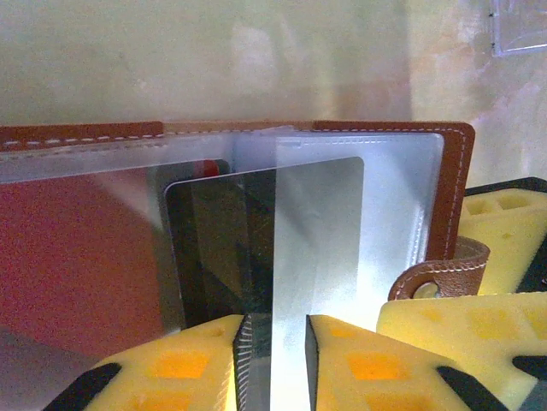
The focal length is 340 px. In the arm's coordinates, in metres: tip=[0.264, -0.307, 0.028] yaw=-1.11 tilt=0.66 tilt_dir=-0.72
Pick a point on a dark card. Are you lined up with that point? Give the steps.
Dark card: pixel (255, 249)
Where the gripper would land if it went straight down: (262, 298)
Gap right in the image ≈ -0.003 m
Gap up in the image ≈ 0.017 m
Image right, in the arm's axes = (cos(yaw), sin(yaw)) = (cos(-1.11), sin(-1.11)) = (0.445, -0.896)
Image up, in the arm's axes = (-sin(yaw), cos(yaw)) = (0.896, 0.445)
Move = gap right × image right + gap up × image up = -0.003 × (0.445, -0.896) + 0.017 × (0.896, 0.445) = (0.014, 0.010) m
Target = tip + move = (0.264, -0.307) + (0.014, 0.010) = (0.278, -0.297) m
Distance to move = √(0.014² + 0.010²) = 0.017 m
Lined up (within 0.02 m)? 0.017 < 0.02, so yes
